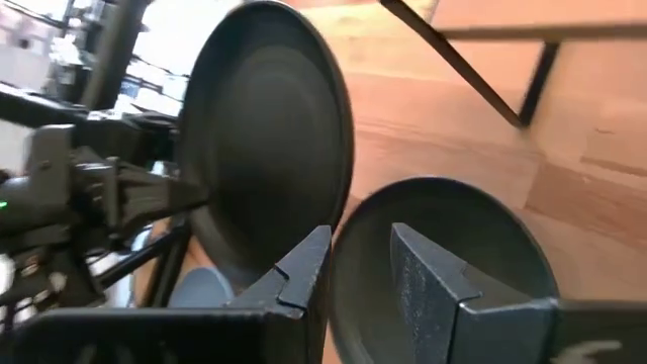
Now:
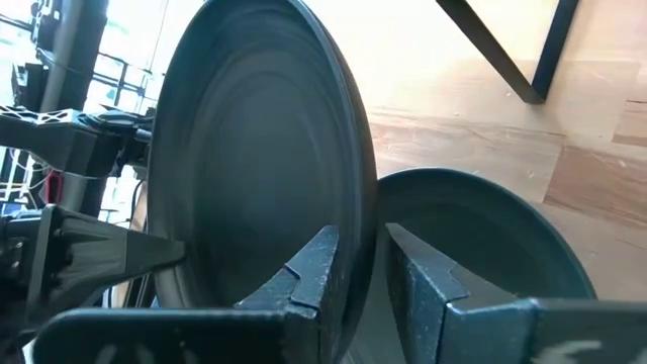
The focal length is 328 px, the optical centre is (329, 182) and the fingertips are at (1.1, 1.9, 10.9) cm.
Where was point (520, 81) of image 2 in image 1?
[504, 108]
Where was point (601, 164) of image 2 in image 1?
[569, 179]
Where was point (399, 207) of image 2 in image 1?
[404, 208]
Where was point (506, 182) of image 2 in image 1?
[493, 191]
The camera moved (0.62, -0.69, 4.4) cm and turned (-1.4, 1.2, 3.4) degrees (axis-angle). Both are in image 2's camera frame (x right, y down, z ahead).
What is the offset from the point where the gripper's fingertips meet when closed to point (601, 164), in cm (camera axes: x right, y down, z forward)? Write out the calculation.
In image 1: (569, 179)
Lens distortion: small
Without the rotation = (569, 179) rotated by (1.4, -1.2, -3.4) degrees = (558, 157)
Disparity in x = 558 − 601 = -43 px
Pixels from centre = 558 − 329 = 229 px
Depth = (focal length × move right − pixels from centre × move ahead) / disparity = (328 × 0.62 − 229 × 4.4) / (-43) = (203.36 − 1007.6) / (-43) = -804.24 / (-43) = 18.7 cm
Right of the camera = (x − centre x) × depth / focal length = (601 − 329) × 18.7 / 328 = 15.5 cm
Down from the camera = (y − centre y) × depth / focal length = (164 − 182) × 18.7 / 328 = -1.0 cm
From the fingertips = (right, down, depth) − fingertips = (15.5, -1.0, 18.7) − (1.1, 1.9, 10.9) = (14.4, -2.9, 7.8) cm
Between the fingers? no
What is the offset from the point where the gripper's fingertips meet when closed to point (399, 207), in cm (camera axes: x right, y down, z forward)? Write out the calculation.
In image 1: (404, 208)
Lens distortion: small, but the parallax is too slight for a reliable depth
Depth by eye ≈ 25.4 cm
Right of the camera = (x − centre x) × depth / focal length = (399 − 329) × 25.4 / 328 = 5.4 cm
Down from the camera = (y − centre y) × depth / focal length = (207 − 182) × 25.4 / 328 = 1.9 cm
From the fingertips = (right, down, depth) − fingertips = (5.4, 1.9, 25.4) − (1.1, 1.9, 10.9) = (4.3, 0.0, 14.5) cm
Between the fingers? no
